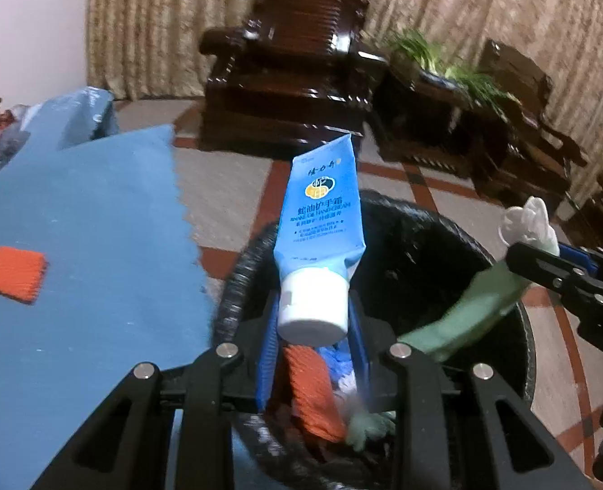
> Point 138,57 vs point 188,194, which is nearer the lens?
point 188,194
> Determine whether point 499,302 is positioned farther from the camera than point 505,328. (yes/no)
No.
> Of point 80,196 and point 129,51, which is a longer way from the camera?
point 129,51
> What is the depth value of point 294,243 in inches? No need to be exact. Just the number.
5
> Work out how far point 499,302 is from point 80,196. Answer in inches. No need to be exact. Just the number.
19
